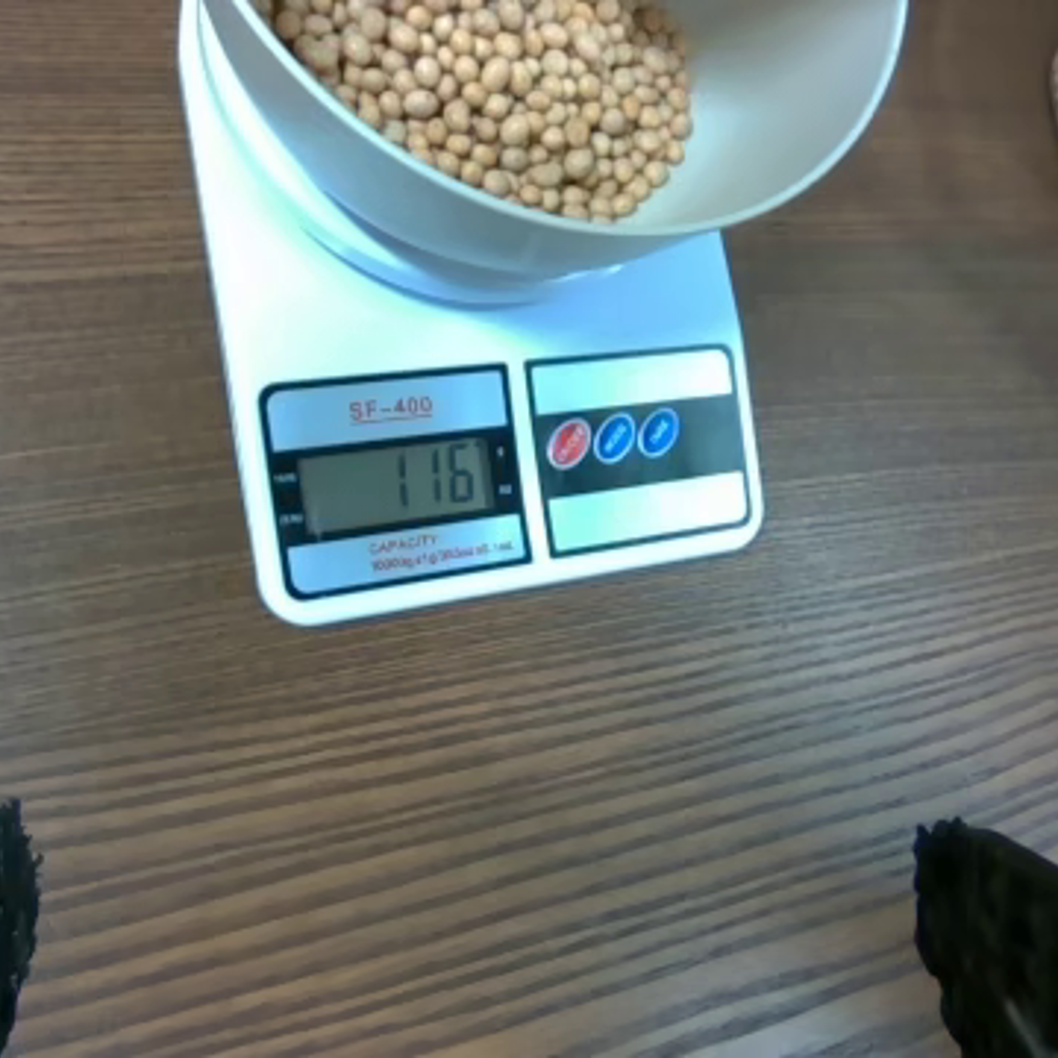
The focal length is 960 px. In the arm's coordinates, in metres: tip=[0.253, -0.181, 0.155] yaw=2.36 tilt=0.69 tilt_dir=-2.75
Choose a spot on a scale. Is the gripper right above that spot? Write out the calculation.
Scale: pixel (492, 421)
Going straight down, the gripper lands at: (303, 760)
Error right in the image ≈ 0.044 m
Error up in the image ≈ 0.092 m
Image right, in the arm's axes = (cos(yaw), sin(yaw)) = (cos(2.36), sin(2.36)) = (-0.710, 0.704)
Image up, in the arm's axes = (-sin(yaw), cos(yaw)) = (-0.704, -0.710)
Move = error right × image right + error up × image up = 0.044 × (-0.710, 0.704) + 0.092 × (-0.704, -0.710) = (-0.096, -0.034) m
Goal = tip + move = (0.253, -0.181) + (-0.096, -0.034) = (0.157, -0.215) m
Length of the move = √((-0.096)² + (-0.034)²) = 0.102 m
Lined up (within 0.02 m)? 0.102 ≥ 0.02, so no
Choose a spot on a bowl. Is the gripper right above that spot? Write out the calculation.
Bowl: pixel (794, 57)
Going straight down, the gripper lands at: (303, 760)
Error right in the image ≈ 0.107 m
Error up in the image ≈ 0.178 m
Image right, in the arm's axes = (cos(yaw), sin(yaw)) = (cos(2.36), sin(2.36)) = (-0.710, 0.704)
Image up, in the arm's axes = (-sin(yaw), cos(yaw)) = (-0.704, -0.710)
Move = error right × image right + error up × image up = 0.107 × (-0.710, 0.704) + 0.178 × (-0.704, -0.710) = (-0.201, -0.051) m
Goal = tip + move = (0.253, -0.181) + (-0.201, -0.051) = (0.052, -0.232) m
Length of the move = √((-0.201)² + (-0.051)²) = 0.207 m
Lined up (within 0.02 m)? 0.207 ≥ 0.02, so no
